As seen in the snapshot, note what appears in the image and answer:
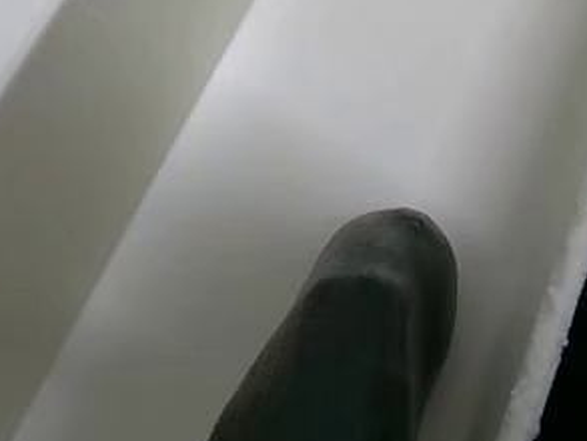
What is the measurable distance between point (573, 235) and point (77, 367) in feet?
0.293

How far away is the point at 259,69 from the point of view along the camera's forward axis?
0.146m

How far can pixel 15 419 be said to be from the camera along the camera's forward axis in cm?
13.1

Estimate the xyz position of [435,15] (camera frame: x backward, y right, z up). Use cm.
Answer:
(-14.0, 2.5, 3.6)

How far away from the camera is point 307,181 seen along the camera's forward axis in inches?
5.25

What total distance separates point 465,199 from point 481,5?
39mm

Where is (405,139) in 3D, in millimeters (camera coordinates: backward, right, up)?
(-130, 18, 13)

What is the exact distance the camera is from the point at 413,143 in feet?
0.424

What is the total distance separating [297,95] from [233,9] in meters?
0.020

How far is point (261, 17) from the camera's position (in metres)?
0.150

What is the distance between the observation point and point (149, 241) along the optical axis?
5.46 inches

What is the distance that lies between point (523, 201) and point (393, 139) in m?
0.025

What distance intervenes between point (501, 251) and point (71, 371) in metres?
0.069

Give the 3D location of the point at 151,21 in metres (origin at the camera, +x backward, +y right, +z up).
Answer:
(-0.128, -0.021, 0.031)

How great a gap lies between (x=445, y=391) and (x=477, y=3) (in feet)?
0.233

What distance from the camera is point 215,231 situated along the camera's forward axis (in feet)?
0.443

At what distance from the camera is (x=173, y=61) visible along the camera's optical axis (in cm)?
13.7

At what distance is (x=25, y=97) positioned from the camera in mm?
110
